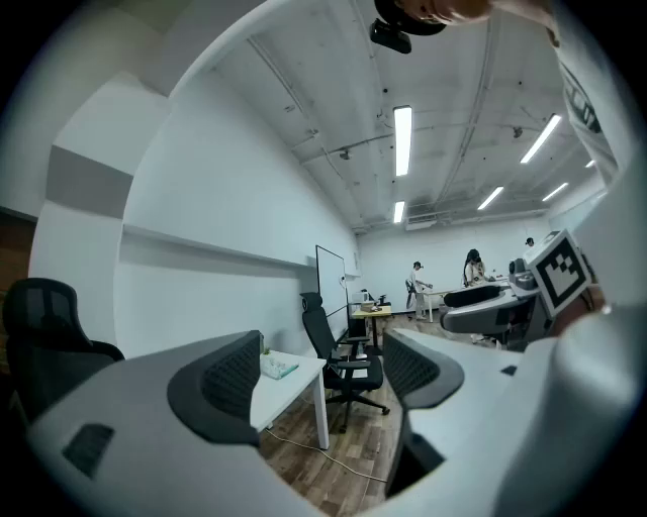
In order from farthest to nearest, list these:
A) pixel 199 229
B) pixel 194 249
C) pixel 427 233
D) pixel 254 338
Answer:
1. pixel 427 233
2. pixel 194 249
3. pixel 199 229
4. pixel 254 338

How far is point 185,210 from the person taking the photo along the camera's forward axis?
640mm

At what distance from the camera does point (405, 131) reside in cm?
134.6

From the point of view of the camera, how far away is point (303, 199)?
2008 mm

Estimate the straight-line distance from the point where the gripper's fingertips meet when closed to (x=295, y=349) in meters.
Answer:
1.840

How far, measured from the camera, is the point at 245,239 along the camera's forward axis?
1.028m

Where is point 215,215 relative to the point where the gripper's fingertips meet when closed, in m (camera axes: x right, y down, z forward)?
(-0.675, -0.308, 0.711)

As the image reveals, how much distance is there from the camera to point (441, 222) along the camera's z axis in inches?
161.90

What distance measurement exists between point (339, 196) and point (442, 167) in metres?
2.315

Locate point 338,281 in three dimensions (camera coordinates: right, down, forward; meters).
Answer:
(0.240, 0.392, 2.358)

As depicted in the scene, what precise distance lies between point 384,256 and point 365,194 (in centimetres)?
237.0

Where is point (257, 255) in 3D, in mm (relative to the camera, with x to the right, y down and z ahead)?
(-521, -3, 1154)

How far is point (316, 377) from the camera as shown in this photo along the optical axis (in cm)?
75.4

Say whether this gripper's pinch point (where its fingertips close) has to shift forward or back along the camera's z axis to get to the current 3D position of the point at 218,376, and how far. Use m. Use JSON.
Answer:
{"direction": "back", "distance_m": 0.064}

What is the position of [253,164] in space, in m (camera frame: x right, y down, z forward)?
(-0.620, -0.824, 1.167)

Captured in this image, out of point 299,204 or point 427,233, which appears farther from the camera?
point 427,233

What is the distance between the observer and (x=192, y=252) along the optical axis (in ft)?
2.587

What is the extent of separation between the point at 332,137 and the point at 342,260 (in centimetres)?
198.0

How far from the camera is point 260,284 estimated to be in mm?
1305

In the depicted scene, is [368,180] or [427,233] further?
[427,233]

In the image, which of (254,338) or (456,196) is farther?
(456,196)

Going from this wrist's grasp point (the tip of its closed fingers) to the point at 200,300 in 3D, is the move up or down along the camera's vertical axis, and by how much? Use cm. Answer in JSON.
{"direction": "down", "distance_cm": 22.8}

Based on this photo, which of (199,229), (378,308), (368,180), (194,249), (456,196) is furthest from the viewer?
(456,196)

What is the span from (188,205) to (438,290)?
5.484 m

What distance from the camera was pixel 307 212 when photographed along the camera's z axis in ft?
6.789

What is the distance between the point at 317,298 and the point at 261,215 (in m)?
0.917

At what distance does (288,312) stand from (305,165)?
6.957 feet
